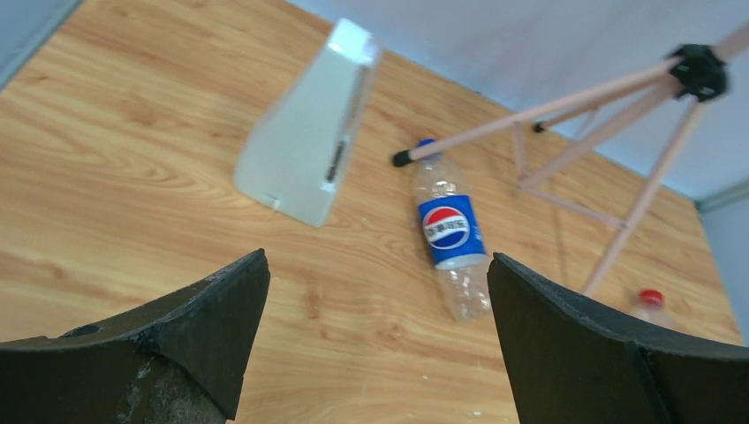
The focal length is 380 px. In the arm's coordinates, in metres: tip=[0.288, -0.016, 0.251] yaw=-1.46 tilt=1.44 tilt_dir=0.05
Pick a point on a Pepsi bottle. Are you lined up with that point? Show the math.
Pepsi bottle: at (443, 200)
Spot straight below the gripper: (269, 359)
Error right in the picture ≈ 0.166 m
Error up in the picture ≈ 0.184 m
Picture right, in the arm's axes = (cos(yaw), sin(yaw)) = (cos(-1.46), sin(-1.46)) = (0.111, -0.994)
Picture up, in the arm's axes = (-sin(yaw), cos(yaw)) = (0.994, 0.111)
Move = error right × picture right + error up × picture up = 0.166 × (0.111, -0.994) + 0.184 × (0.994, 0.111) = (0.201, -0.145) m
Target = tip + move = (0.288, -0.016) + (0.201, -0.145) = (0.489, -0.161) m
Distance to move = √(0.201² + (-0.145)²) = 0.248 m
Lined up (within 0.02 m)? 0.248 ≥ 0.02, so no
